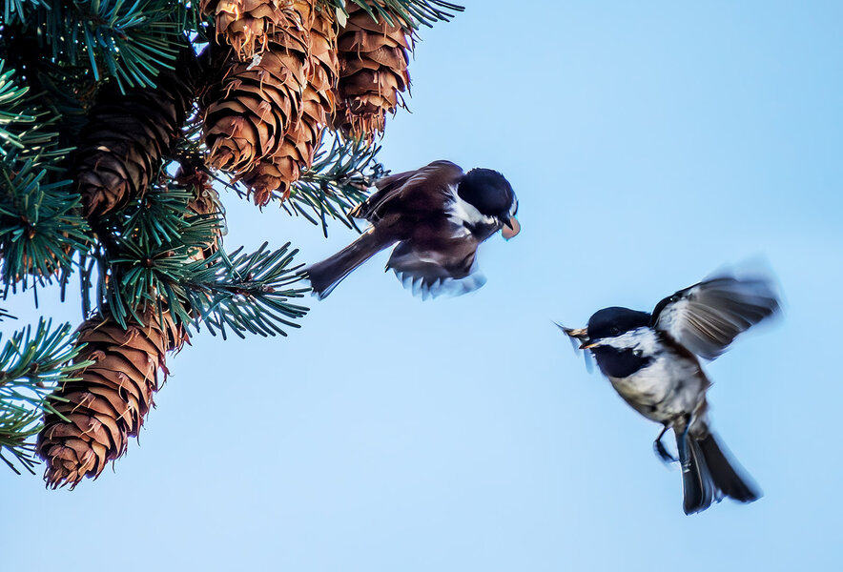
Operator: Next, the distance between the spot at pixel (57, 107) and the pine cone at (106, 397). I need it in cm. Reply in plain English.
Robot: I get 13.5 centimeters.
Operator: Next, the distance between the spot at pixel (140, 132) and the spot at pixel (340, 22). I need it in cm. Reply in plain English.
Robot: I get 10.2 centimeters.
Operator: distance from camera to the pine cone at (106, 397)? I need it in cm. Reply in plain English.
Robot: The depth is 57.0 centimeters.
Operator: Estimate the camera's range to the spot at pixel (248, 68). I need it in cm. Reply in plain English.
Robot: About 53.2 centimeters from the camera.
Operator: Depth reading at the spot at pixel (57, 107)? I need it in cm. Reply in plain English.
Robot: Somewhere near 57.6 centimeters.
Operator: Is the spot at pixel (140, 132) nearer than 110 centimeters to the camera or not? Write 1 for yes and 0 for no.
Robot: 1
